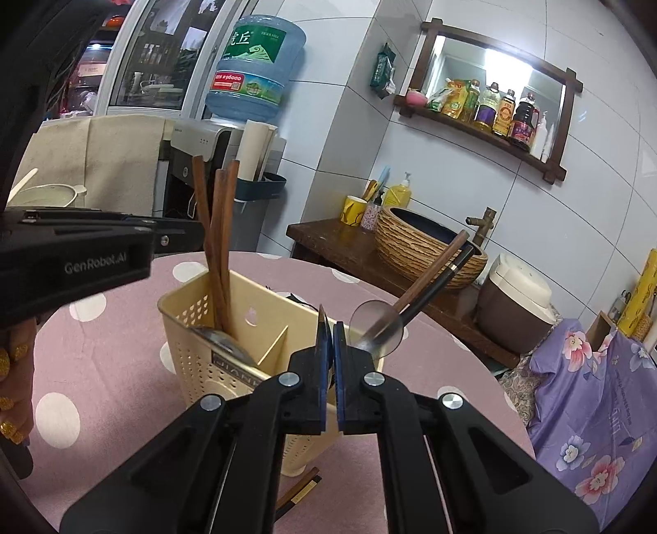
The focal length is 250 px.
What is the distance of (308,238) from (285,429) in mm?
704

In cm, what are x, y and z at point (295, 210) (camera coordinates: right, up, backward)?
(-11.6, 18.6, -84.3)

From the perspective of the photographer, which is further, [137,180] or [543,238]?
[543,238]

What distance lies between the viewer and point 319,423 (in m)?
0.064

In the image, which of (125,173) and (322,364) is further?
(125,173)

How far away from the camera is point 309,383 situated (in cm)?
8.1

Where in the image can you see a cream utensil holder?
[229, 328]

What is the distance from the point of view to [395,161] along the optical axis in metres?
1.006

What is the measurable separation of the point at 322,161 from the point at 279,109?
26.1cm

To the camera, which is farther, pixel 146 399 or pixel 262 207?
pixel 262 207

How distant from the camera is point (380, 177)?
3.305ft

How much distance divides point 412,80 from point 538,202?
0.731 meters

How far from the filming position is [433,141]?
898 millimetres

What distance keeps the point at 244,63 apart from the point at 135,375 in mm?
801

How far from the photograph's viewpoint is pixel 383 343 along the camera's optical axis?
14.8 cm

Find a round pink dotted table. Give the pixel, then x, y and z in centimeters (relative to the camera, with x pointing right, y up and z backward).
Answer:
[123,362], at (-24.4, -11.5, -20.7)

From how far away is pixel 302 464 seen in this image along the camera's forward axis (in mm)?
168

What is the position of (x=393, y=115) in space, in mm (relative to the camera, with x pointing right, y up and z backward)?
(282, 665, -950)

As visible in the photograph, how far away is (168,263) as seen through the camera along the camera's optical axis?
1.329 feet
